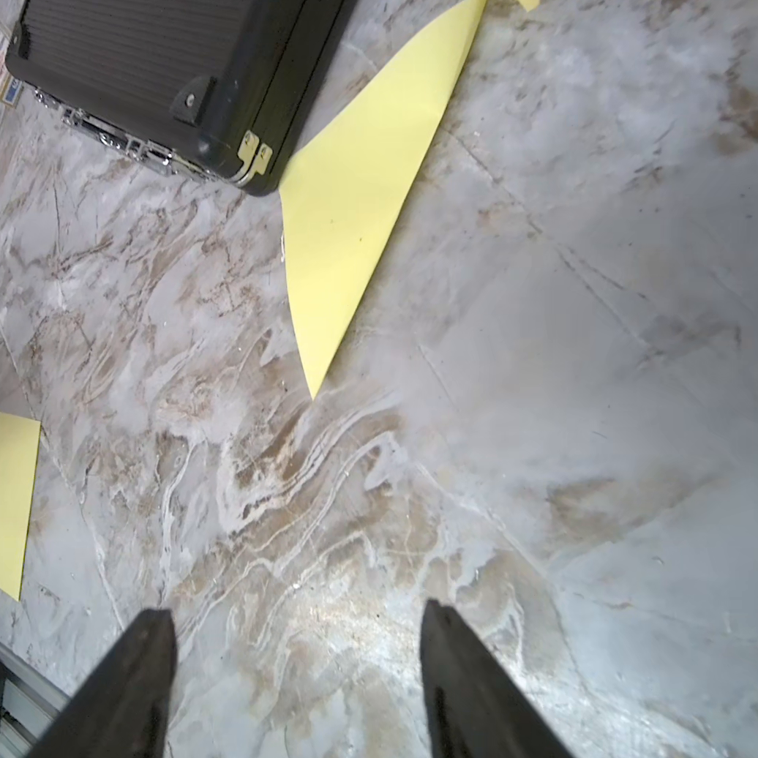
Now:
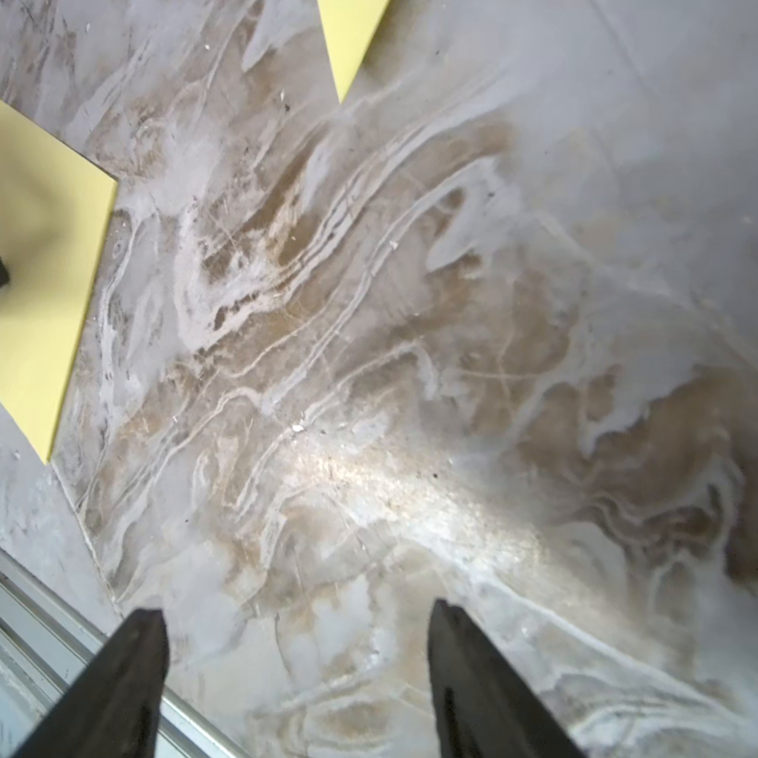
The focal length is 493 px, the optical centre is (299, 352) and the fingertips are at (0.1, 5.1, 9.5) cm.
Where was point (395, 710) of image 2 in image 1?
out of view
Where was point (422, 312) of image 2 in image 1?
[364, 513]
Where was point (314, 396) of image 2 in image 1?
[306, 564]
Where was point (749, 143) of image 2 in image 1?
[500, 439]
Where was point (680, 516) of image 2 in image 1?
[499, 635]
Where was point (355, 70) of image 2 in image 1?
[323, 376]
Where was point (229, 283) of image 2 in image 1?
[252, 489]
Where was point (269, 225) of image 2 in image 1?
[276, 455]
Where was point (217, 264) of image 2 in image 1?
[245, 476]
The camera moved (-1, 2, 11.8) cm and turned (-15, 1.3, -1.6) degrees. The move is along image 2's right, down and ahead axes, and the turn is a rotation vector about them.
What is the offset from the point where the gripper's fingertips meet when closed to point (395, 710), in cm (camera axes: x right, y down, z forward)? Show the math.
Match in image 1: out of view, so can't triangulate
Depth by eye ~ 15.5 cm
Right of the camera ~ 3.0 cm
Down from the camera ~ 10.5 cm
From the fingertips = (right, down, depth) - fingertips = (3.0, 10.5, 15.5) - (0.1, 5.1, 9.5) = (2.9, 5.4, 6.0) cm
Between the fingers? no
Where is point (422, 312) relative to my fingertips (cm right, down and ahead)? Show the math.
Match in image 1: (364, 513)
Lens distortion: small
Corrected for the turn = (364, 513) rotated by (15, -1.3, 1.6) degrees = (347, 380)
Parallax in x = 347 - 422 = -75 px
Pixels from centre = 347 - 299 = 48 px
Depth = (focal length * move right - pixels from centre * move ahead) / parallax = (493 * (-1) - 48 * 11.8) / (-75) = (-493 - 566.4) / (-75) = -1059.4 / (-75) = 14.1 cm
Right of the camera = (x - centre x) * depth / focal length = (422 - 299) * 14.1 / 493 = 3.5 cm
Down from the camera = (y - centre y) * depth / focal length = (312 - 352) * 14.1 / 493 = -1.1 cm
From the fingertips = (right, down, depth) - fingertips = (3.5, -1.1, 14.1) - (0.1, 5.1, 9.5) = (3.4, -6.2, 4.6) cm
Between the fingers? no
